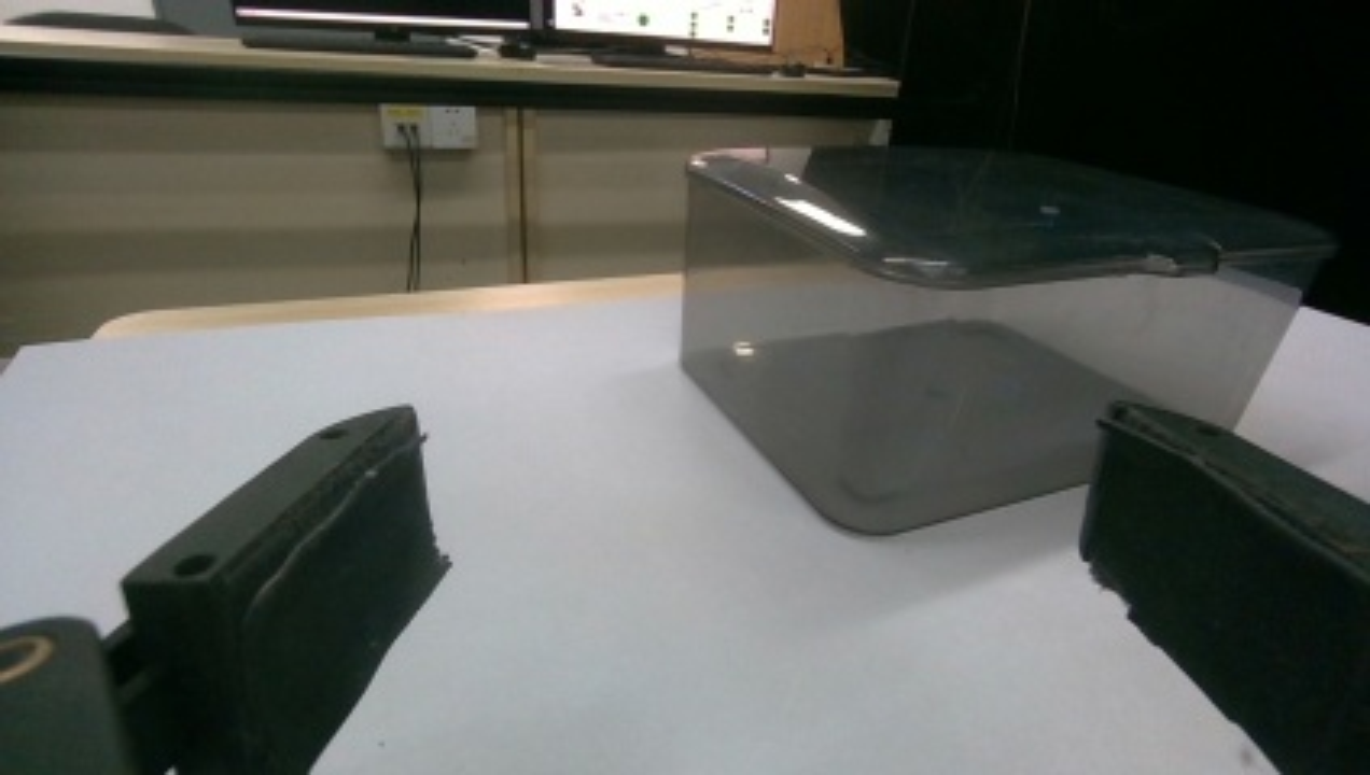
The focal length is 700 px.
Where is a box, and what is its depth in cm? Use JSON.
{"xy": [970, 340], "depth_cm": 21.6}
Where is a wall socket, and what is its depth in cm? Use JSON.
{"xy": [431, 127], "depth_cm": 130.4}
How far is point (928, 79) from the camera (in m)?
1.345
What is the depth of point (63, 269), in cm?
118.3
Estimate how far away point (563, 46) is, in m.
1.670
